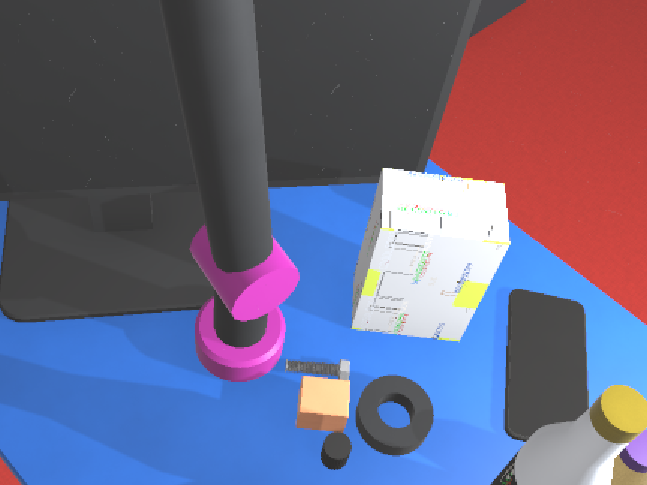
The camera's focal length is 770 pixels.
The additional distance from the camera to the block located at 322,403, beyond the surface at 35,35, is 10.5 centimetres.
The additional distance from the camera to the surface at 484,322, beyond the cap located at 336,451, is 11.8 centimetres.
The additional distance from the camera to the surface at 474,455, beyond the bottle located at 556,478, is 16.8 centimetres.
